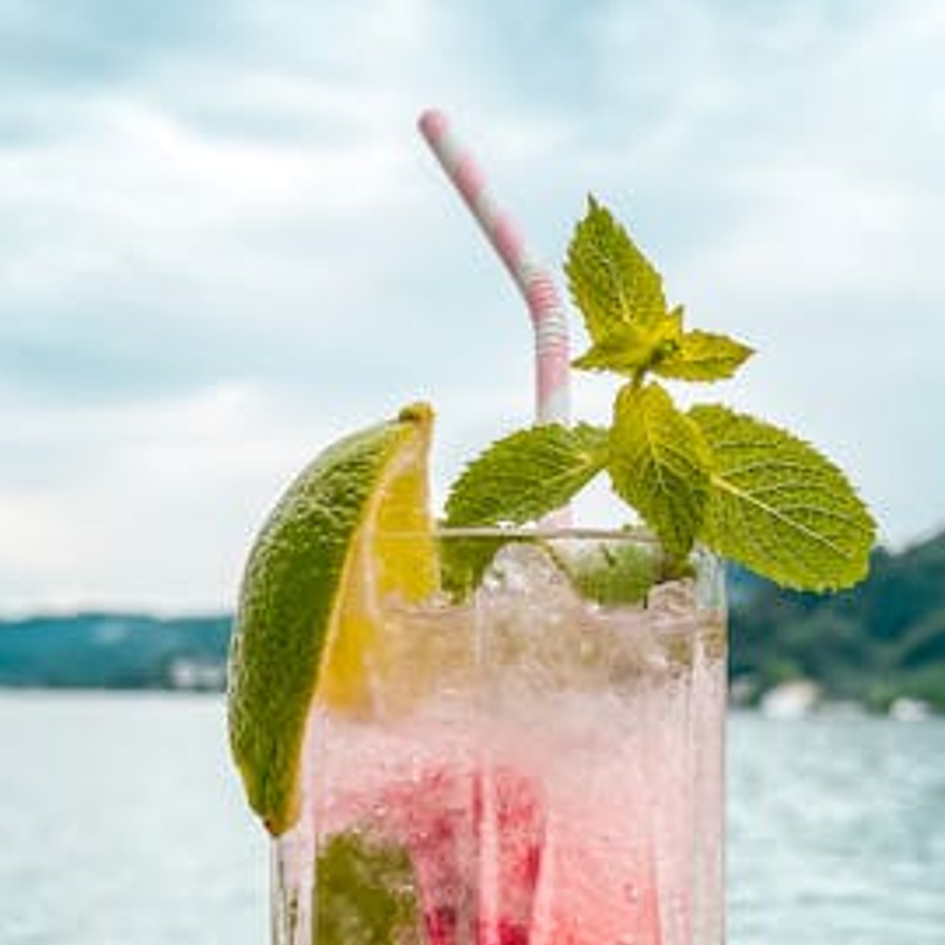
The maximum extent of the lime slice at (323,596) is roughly 6 centimetres.
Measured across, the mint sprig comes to 5 centimetres.
